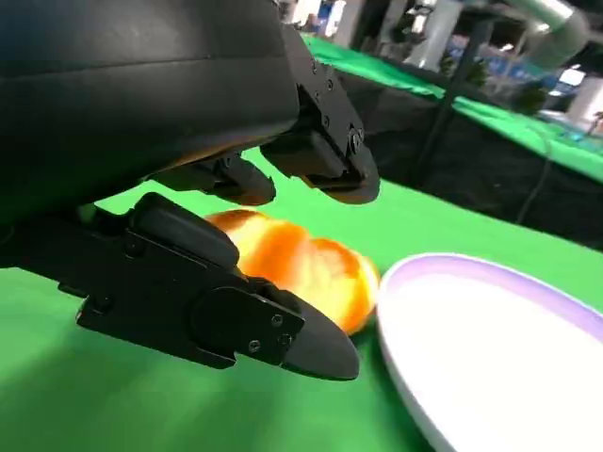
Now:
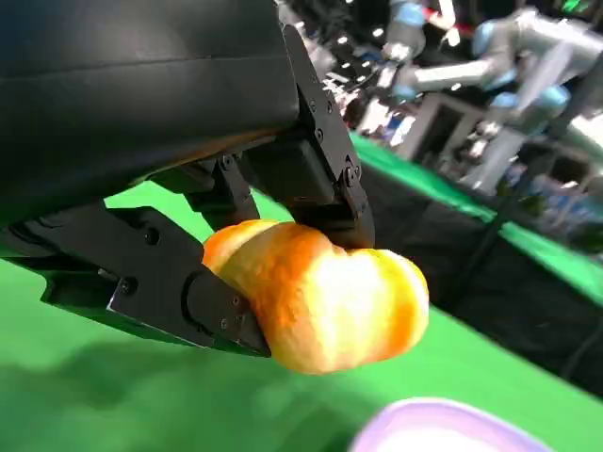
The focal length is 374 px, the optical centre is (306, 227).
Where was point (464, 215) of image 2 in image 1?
[416, 96]
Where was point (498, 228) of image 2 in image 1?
[451, 103]
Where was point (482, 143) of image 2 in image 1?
[422, 17]
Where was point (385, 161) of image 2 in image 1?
[332, 55]
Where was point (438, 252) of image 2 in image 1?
[398, 138]
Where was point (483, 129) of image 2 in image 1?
[422, 1]
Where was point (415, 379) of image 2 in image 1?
[408, 244]
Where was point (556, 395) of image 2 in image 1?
[516, 234]
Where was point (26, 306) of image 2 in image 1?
hidden
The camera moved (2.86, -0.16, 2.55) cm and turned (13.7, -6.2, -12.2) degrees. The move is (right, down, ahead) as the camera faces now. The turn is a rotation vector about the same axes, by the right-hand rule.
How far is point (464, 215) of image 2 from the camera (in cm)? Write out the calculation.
Same point in image 1: (416, 96)
Lens distortion: small
Without the rotation = (416, 96) rotated by (-13.7, 6.2, 12.2) degrees = (471, 216)
Parallax in x = 471 − 464 = 7 px, too small to triangulate
Depth ≈ 73.5 cm
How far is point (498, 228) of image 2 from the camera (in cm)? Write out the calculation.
Same point in image 1: (451, 103)
Lens distortion: small
Without the rotation = (451, 103) rotated by (-13.7, 6.2, 12.2) degrees = (507, 230)
Parallax in x = 507 − 498 = 9 px, too small to triangulate
Depth ≈ 68.1 cm
